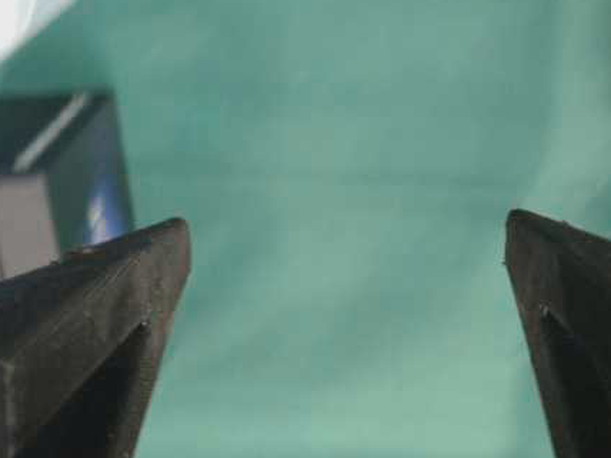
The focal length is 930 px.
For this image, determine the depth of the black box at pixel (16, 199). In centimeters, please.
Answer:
Around 31.8 centimeters.
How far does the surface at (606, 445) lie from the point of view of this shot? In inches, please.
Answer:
It's roughly 4.8 inches from the lens.
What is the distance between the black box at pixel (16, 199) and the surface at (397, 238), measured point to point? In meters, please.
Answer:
About 0.168 meters apart.
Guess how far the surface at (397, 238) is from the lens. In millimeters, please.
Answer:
The surface at (397, 238) sits about 412 millimeters away.
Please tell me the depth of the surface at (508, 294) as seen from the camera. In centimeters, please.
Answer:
I'd say 41.9 centimeters.
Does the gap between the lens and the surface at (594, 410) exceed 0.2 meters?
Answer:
no
